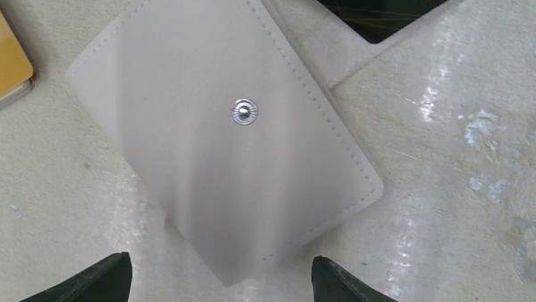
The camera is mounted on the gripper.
In the photo, is the beige card holder located at (199,91) further right or further left than the black VIP card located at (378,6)?
[A] left [B] right

A

Which way, up or down in the image, would the black VIP card have to slide to end up at the beige card holder located at (199,91)?
[A] up [B] down

B

